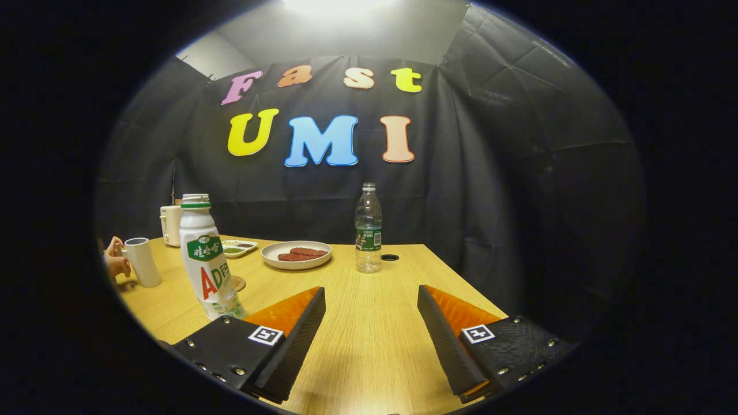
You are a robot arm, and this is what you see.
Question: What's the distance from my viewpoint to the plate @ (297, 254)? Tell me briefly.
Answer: 0.483 m or so.

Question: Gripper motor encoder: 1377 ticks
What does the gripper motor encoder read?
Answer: The gripper motor encoder reads 1377 ticks.

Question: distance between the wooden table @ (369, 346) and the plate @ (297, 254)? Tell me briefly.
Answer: roughly 0.383 m

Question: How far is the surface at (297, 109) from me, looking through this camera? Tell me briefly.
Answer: The surface at (297, 109) sits about 0.803 m away.

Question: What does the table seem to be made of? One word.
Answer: Wood

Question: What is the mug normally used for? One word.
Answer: Drinking

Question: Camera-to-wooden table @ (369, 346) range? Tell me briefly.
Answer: 0.165 m.

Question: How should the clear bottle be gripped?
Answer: Gently, around its middle

